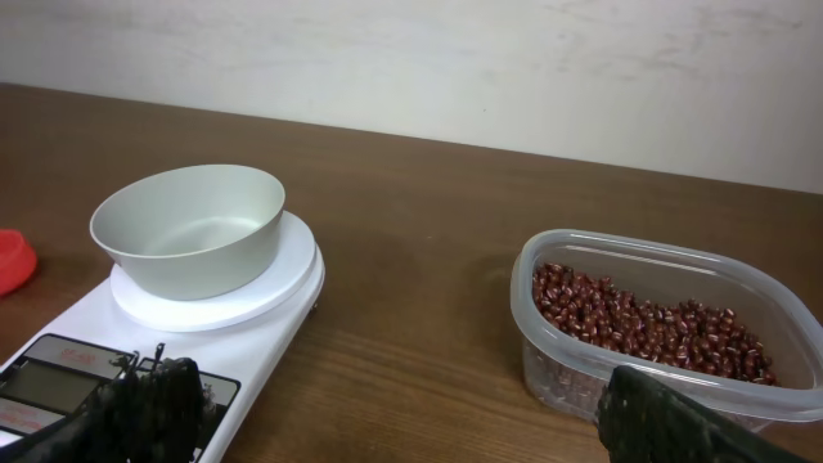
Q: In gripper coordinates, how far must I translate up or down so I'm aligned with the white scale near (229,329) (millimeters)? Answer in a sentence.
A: In the gripper's frame, the vertical correction needed to align with the white scale near (229,329) is 102 mm down.
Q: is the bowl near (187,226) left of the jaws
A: Yes.
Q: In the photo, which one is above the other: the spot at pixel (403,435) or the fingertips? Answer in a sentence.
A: In the photo, the fingertips are above the spot at pixel (403,435).
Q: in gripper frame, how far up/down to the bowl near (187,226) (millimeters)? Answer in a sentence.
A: The gripper's vertical error to the bowl near (187,226), expressed in its own frame, is 64 mm down.
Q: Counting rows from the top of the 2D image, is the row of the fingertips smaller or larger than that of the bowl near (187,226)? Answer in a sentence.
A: The row number is larger for the fingertips.
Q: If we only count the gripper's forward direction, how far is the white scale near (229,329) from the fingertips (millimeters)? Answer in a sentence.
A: The approach depth from the fingertips to the white scale near (229,329) is about 149 mm.
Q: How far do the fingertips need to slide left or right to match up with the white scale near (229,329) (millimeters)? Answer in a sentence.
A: The lateral shift required before the jaws line up with the white scale near (229,329) is 118 mm to the left.
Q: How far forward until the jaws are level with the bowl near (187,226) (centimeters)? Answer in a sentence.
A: The approach-axis offset between the TCP and the bowl near (187,226) is 22.9 cm.
